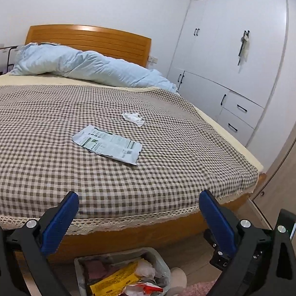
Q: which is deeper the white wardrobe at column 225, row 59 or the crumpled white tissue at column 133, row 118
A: Depth comparison of the white wardrobe at column 225, row 59 and the crumpled white tissue at column 133, row 118: the farther is the white wardrobe.
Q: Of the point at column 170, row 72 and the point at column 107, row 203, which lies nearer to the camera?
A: Of the point at column 170, row 72 and the point at column 107, row 203, the camera is closer to the point at column 107, row 203.
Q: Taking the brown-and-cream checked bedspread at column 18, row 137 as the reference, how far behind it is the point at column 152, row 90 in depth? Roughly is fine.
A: Relative to the brown-and-cream checked bedspread at column 18, row 137, the point at column 152, row 90 is further back by 0.73 metres.
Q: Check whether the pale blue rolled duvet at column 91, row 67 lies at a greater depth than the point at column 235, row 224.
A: Yep.
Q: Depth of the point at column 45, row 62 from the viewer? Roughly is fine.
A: As far as I can tell, the point at column 45, row 62 is 0.84 metres from the camera.
